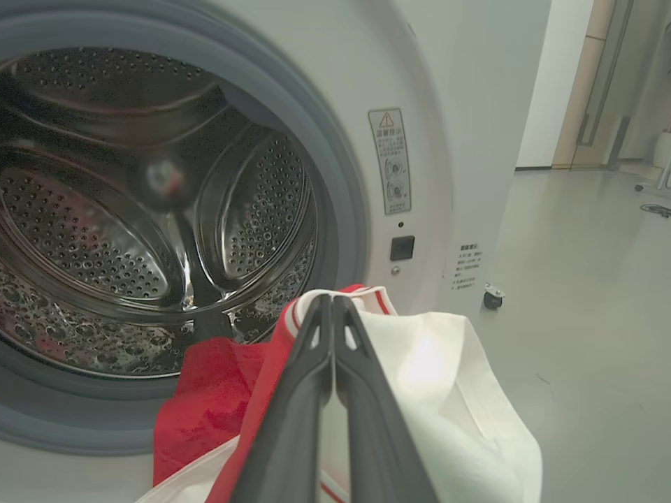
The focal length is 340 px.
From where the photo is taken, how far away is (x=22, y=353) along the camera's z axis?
24.6 centimetres

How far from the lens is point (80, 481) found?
24.8cm

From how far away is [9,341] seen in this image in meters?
0.242

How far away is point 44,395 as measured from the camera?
0.232 meters
